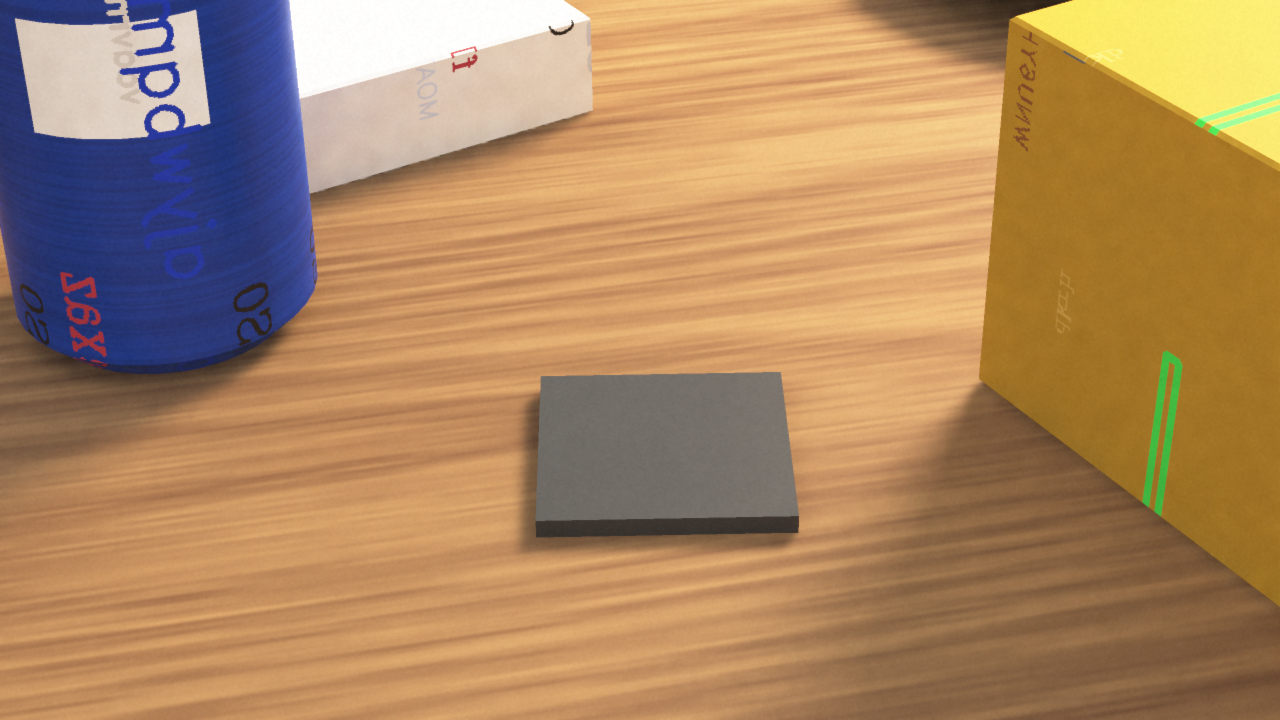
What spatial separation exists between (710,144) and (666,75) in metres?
0.039

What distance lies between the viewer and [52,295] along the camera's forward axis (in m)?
0.443

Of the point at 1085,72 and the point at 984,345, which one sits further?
the point at 984,345

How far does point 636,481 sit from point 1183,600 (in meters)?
0.100

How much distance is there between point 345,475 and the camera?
0.425 meters

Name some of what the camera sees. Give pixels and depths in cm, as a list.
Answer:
- tile (664,455): 42.2 cm

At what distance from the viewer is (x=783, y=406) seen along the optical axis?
43.6 cm

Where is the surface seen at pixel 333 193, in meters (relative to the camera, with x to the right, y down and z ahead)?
(-0.070, -0.038, 0.518)

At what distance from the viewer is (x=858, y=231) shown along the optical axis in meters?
0.500

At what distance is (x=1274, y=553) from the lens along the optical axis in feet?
1.264

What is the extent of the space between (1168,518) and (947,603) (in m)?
0.048

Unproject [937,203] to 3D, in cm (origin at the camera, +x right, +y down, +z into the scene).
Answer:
(6.7, -3.5, 51.1)

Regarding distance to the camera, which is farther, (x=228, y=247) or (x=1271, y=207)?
(x=228, y=247)

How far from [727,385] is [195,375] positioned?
0.107 meters

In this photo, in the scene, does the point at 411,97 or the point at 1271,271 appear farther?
the point at 411,97

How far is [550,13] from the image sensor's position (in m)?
0.538

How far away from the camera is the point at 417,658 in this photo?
380 mm

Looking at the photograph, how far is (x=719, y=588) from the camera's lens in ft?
1.296
